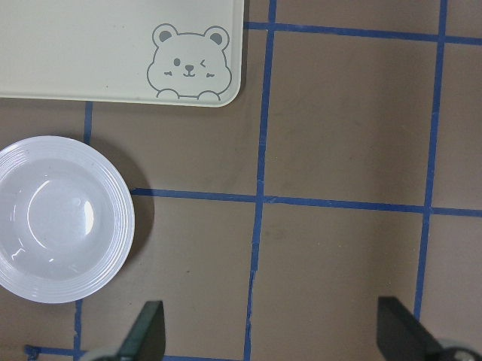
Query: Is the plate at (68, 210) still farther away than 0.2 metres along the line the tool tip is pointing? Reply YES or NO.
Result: YES
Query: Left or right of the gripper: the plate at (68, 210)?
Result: Left
